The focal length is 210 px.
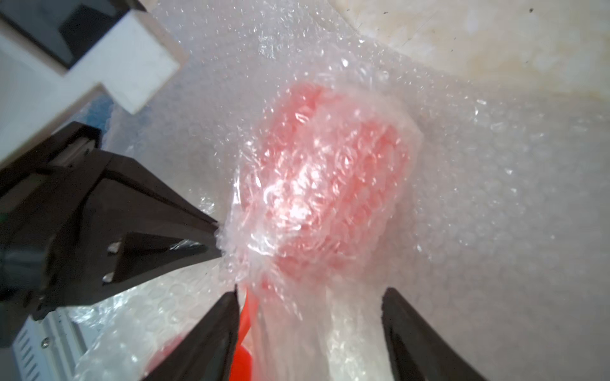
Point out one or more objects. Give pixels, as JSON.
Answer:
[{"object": "red stem", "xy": [245, 316]}]

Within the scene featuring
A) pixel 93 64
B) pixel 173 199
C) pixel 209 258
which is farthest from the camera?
pixel 209 258

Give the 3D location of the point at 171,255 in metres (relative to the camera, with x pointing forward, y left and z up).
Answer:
(0.137, 0.087, -0.041)

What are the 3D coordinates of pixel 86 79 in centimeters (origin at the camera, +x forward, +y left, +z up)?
(7.7, 8.0, 3.6)

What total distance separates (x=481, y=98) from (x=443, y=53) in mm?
52

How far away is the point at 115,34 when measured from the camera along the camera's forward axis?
7.4 cm

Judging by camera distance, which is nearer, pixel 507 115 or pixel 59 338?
pixel 507 115

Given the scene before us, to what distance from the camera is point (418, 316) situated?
0.076 metres

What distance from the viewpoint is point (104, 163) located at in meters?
0.106

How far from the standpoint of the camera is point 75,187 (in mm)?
91

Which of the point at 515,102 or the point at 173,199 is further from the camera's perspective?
the point at 515,102

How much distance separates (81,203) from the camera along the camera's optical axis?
89 mm

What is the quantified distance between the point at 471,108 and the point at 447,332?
0.160 m

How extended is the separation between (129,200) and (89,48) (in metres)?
0.059

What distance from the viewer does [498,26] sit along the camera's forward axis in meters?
0.185

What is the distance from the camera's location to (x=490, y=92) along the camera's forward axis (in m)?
0.174

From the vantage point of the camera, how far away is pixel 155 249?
0.139m

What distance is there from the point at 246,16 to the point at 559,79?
12.63 inches
